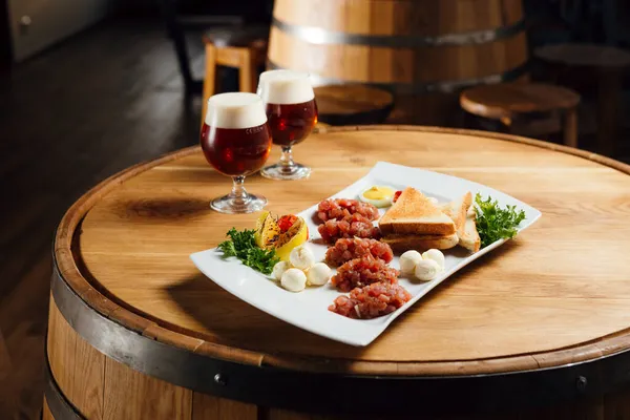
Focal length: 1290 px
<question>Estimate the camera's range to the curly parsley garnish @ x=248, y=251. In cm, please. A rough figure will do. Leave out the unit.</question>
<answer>152</answer>
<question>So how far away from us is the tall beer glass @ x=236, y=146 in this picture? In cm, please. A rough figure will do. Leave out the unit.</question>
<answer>168</answer>
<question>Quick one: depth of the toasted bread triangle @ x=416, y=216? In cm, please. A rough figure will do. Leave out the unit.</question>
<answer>158</answer>
